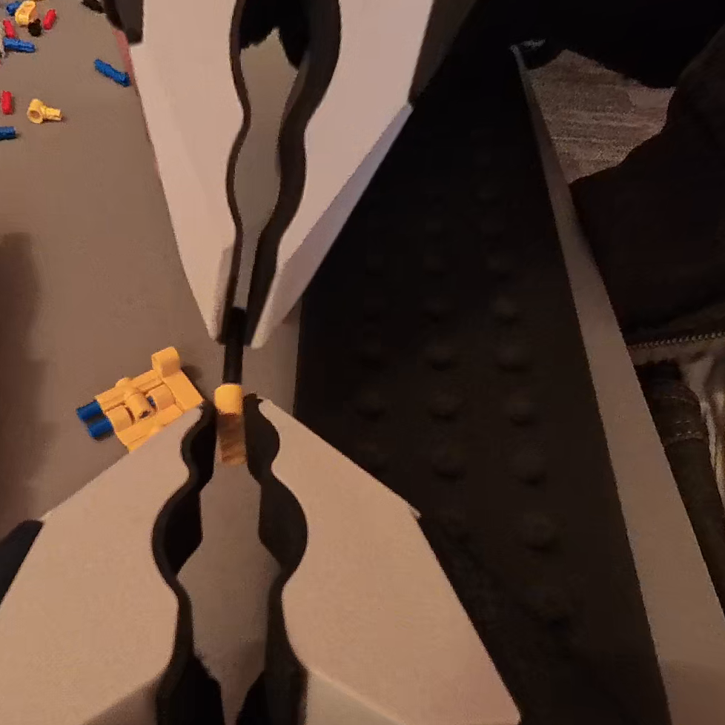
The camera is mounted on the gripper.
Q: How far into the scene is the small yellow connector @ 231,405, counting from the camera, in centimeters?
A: ~14 centimeters
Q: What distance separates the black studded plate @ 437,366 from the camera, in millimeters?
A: ~214 millimeters
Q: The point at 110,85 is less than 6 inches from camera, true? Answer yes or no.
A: No
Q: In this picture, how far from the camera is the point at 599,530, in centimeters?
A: ~18 centimeters
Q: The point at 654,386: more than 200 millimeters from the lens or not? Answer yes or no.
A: Yes
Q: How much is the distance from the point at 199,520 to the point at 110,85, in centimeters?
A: ~30 centimeters
